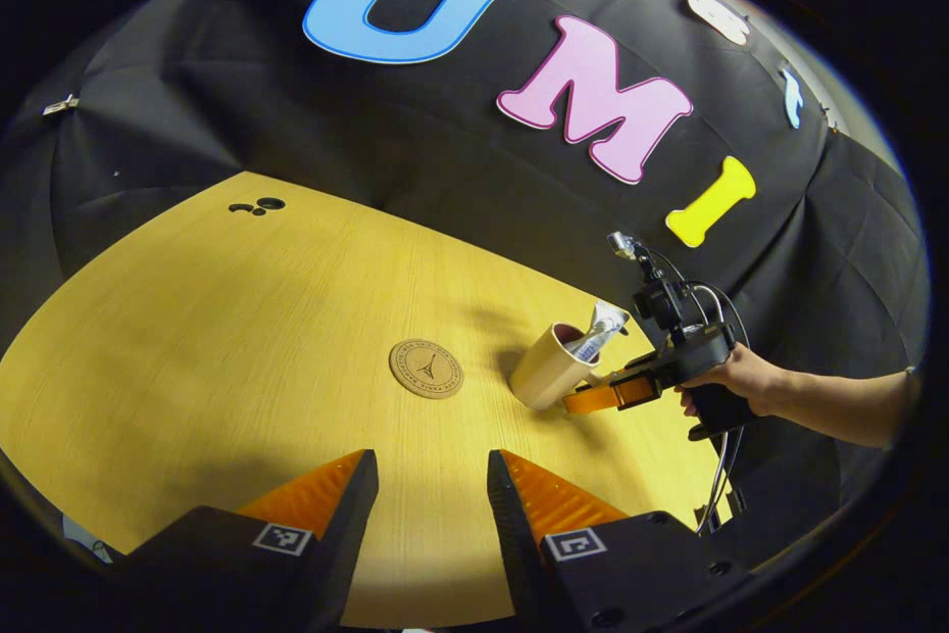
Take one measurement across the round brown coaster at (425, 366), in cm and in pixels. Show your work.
True size ≈ 9.2 cm
Edges: (390, 351), (461, 386)
Size in the image = √((461 - 390)² + (386 - 351)²) = 79 px
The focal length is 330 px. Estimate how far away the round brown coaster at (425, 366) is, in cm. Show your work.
Depth = focal length · true size / size in the image = 330 · 9.2 / 79 = 38.4 cm
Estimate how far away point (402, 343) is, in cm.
37.9
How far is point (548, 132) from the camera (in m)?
0.49
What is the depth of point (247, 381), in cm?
24.9
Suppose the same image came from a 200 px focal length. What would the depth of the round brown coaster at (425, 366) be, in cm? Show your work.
Depth = focal length · true size / size in the image = 200 · 9.2 / 79 = 23.3 cm
